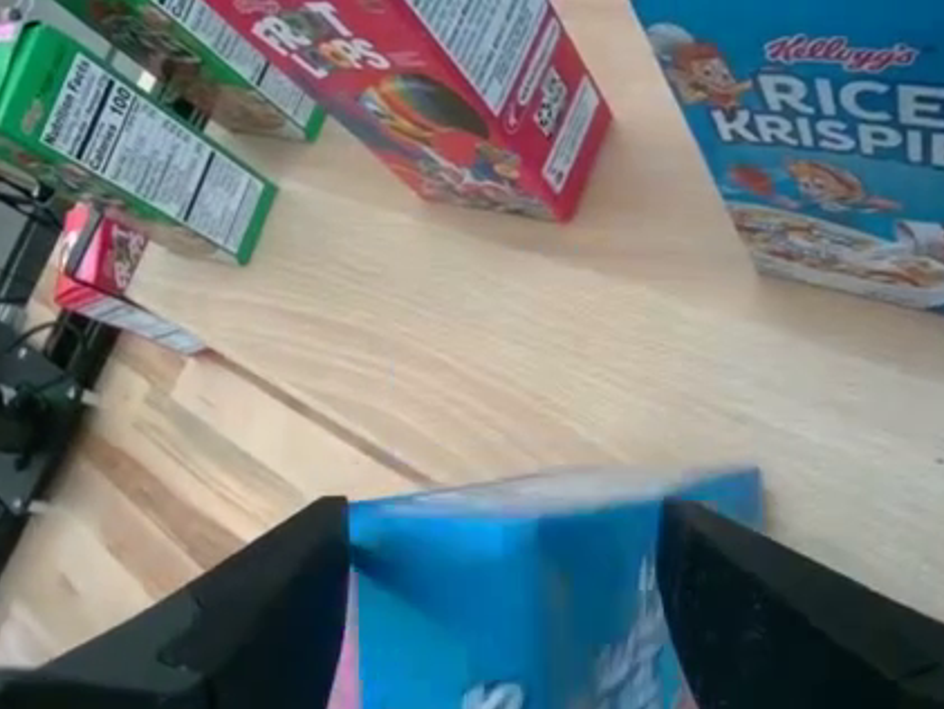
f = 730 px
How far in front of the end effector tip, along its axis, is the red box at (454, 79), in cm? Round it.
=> Roughly 11cm.
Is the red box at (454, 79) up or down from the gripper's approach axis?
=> Shift up.
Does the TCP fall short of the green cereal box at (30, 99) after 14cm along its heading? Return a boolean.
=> True
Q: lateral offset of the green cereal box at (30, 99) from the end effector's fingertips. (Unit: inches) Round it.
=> Should be 6in to the left.
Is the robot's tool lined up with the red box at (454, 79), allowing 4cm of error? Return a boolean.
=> False
